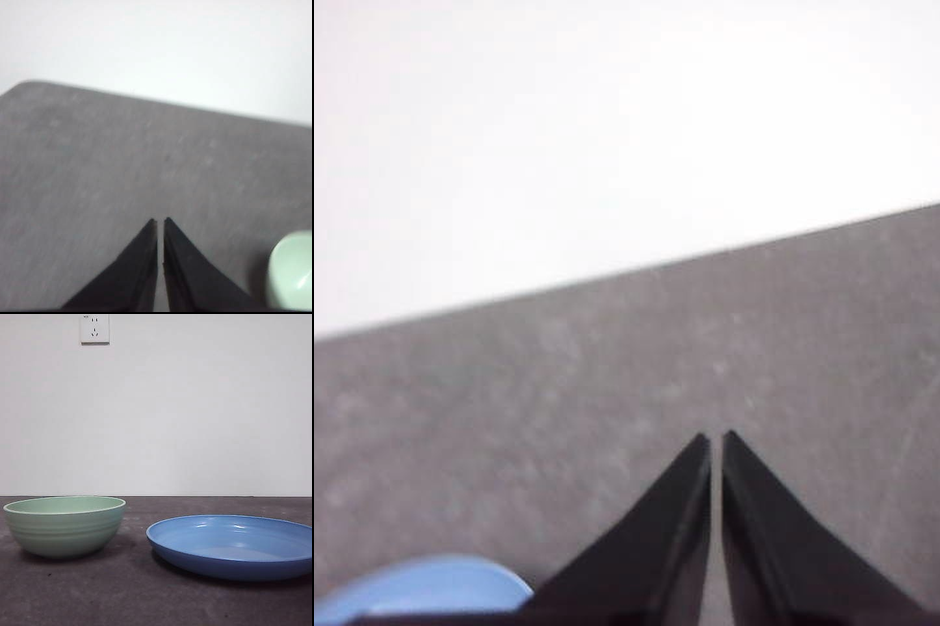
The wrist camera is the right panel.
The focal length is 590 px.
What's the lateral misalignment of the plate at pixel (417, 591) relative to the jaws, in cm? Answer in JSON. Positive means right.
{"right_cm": -17.2}

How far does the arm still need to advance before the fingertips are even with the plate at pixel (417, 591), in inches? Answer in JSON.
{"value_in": 6.1}

